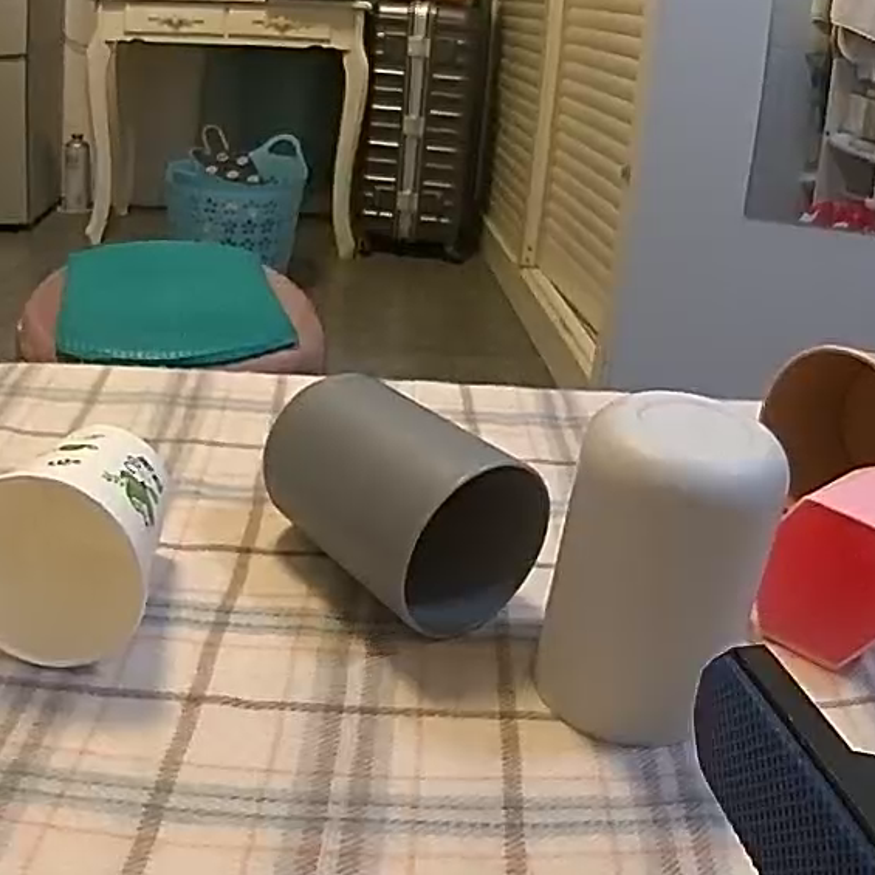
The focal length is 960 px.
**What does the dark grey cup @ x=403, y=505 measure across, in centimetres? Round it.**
7 cm

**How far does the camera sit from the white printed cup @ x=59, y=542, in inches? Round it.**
12 in

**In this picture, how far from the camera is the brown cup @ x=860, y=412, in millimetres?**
453 mm

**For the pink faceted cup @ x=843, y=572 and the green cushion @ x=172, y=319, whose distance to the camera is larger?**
the green cushion

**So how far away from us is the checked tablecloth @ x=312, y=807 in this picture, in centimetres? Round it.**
26 cm

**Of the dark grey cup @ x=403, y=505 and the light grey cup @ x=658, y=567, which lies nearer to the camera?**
the light grey cup

